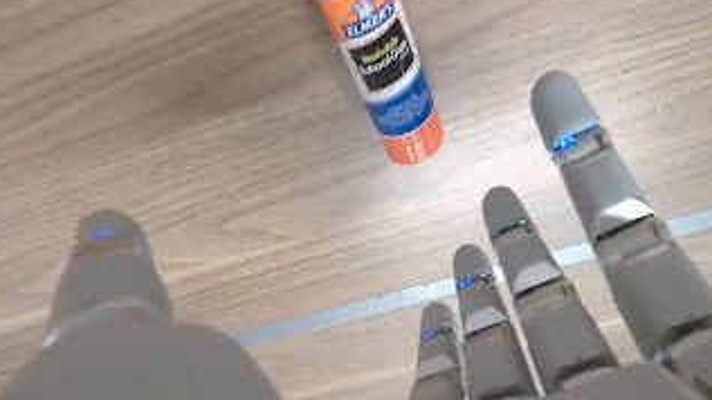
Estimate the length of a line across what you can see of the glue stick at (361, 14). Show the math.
Actual size ≈ 2.6 cm
Edges: (328, 26), (400, 2)
Size in pixels = √((400 − 328)² + (26 − 2)²) = 76 px
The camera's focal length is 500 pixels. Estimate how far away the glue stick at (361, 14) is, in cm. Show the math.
Depth = focal length × actual size / size in pixels = 500 × 2.6 / 76 = 17.1 cm
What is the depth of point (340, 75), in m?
0.215
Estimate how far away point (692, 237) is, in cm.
32.4
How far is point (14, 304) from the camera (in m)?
0.297
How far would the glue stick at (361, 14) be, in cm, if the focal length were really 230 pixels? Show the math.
Depth = focal length × actual size / size in pixels = 230 × 2.6 / 76 = 7.9 cm
